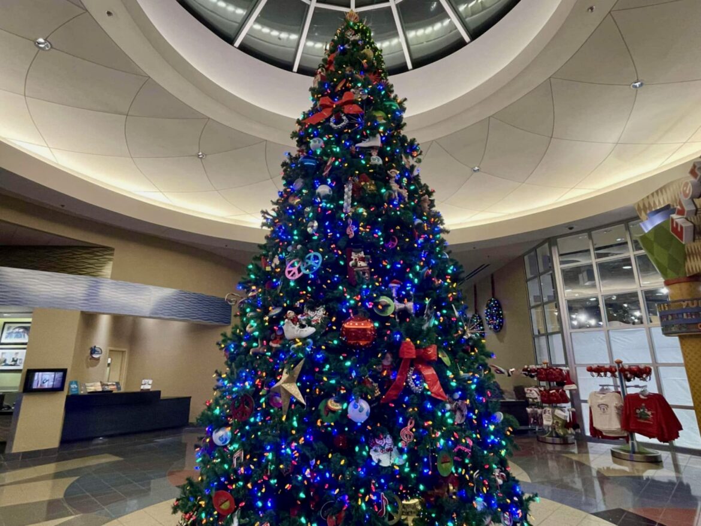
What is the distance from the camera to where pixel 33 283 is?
6.39m

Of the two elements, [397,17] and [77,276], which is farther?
[77,276]

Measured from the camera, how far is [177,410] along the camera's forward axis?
27.8 ft

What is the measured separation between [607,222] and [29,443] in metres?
11.5

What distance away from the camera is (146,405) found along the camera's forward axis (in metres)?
7.81

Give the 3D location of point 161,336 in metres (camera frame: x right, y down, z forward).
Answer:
(-4.98, 1.95, 9.35)

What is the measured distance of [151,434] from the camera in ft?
25.8

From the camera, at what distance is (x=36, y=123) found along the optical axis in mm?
5707

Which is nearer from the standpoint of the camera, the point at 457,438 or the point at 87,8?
the point at 457,438

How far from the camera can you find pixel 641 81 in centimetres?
520

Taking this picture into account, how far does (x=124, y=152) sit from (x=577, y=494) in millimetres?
8538

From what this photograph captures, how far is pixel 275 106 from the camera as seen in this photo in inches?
258

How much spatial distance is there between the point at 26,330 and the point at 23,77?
232 inches

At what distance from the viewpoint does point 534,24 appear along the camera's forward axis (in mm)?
5023

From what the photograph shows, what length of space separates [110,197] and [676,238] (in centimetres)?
870

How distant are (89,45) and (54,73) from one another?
35.5 inches

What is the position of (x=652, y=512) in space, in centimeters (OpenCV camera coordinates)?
(287, 238, 338)

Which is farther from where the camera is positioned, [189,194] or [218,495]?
[189,194]

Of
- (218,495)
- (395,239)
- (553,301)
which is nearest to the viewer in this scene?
(218,495)

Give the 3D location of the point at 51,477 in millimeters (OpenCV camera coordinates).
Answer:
(-4036, 2894, 4793)

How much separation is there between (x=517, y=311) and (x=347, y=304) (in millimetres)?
9502

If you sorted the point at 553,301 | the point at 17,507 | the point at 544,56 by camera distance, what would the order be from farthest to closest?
the point at 553,301, the point at 544,56, the point at 17,507

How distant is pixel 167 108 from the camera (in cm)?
581
